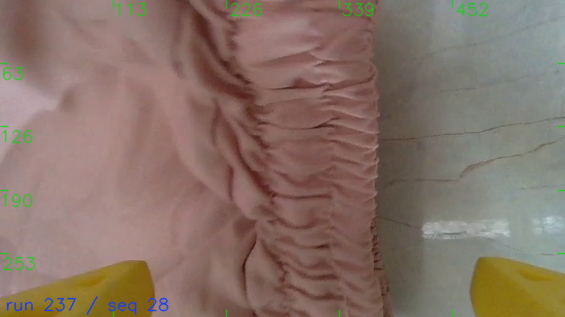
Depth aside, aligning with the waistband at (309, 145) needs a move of 0.0 in to the left and 1.1 in up.
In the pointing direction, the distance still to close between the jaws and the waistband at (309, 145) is 0.6 in.
